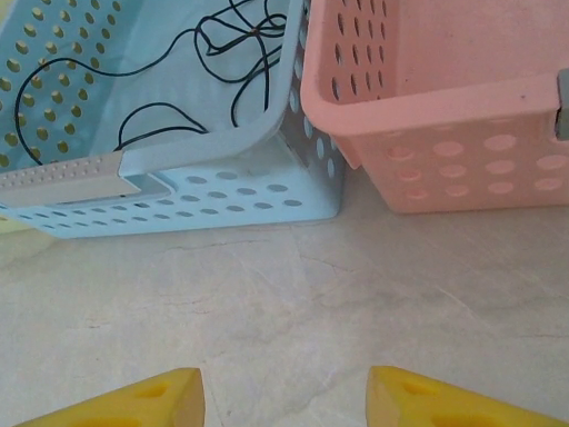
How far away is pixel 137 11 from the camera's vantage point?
36.5 cm

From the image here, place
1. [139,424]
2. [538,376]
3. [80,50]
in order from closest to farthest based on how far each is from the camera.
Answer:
1. [139,424]
2. [538,376]
3. [80,50]

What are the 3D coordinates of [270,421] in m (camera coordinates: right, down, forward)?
(-0.006, 0.086, 0.178)

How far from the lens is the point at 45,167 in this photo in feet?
0.57

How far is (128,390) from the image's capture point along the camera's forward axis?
3.07 inches

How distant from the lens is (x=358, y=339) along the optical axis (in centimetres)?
17.7

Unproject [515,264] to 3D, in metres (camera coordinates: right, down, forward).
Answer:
(0.087, 0.019, 0.165)

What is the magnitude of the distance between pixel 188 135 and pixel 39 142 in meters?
0.10

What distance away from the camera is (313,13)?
0.14m

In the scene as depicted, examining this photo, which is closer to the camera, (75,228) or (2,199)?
(2,199)

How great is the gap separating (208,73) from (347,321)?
192mm

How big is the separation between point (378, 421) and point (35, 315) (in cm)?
25.6

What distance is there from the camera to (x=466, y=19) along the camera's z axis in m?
0.22

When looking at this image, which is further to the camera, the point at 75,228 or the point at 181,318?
the point at 75,228

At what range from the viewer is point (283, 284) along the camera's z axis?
0.20 m

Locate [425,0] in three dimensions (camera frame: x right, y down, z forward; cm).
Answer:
(7.5, -11.4, 23.7)

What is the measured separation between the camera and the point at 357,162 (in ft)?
0.50

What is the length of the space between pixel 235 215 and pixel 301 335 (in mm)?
64

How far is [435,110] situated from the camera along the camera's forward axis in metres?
0.11

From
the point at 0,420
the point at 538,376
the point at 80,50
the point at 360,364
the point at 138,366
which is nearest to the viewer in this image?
the point at 538,376

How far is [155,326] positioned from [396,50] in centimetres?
19.0

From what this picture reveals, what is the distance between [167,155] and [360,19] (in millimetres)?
97
